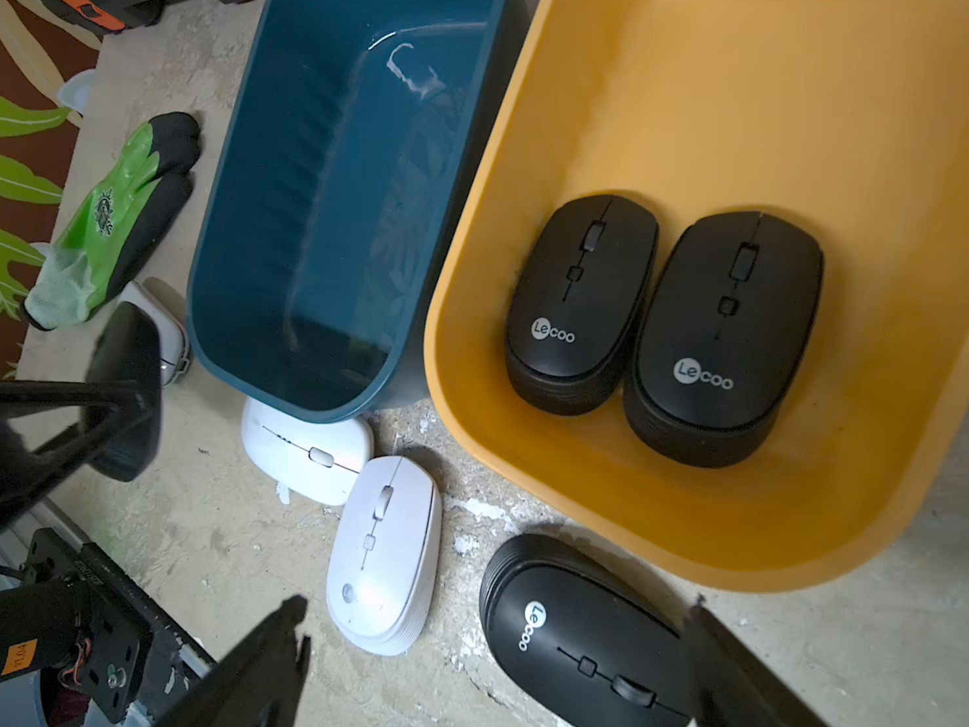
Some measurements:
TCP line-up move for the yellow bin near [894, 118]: Right: 6.3 in / up: 3.8 in.
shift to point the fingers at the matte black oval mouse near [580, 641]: Right: 1.6 in / down: 3.3 in.
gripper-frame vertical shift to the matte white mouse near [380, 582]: Down: 3.9 in.
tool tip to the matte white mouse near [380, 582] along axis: 3.8 in.
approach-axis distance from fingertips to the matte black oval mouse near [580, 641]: 2.3 in.
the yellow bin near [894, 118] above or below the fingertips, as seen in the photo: Above.
